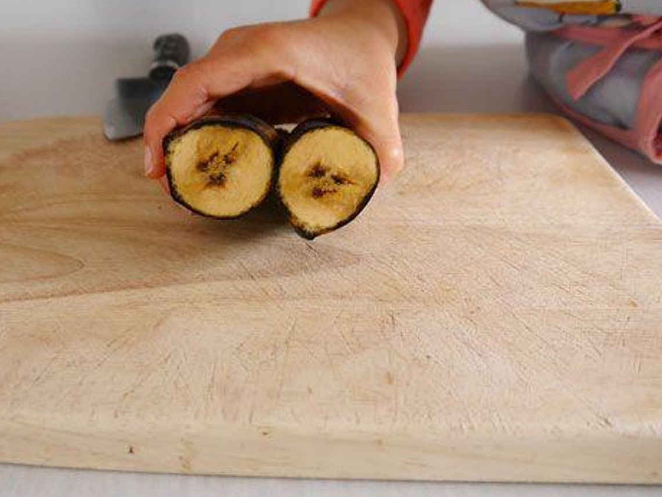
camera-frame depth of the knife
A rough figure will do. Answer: Roughly 31 inches
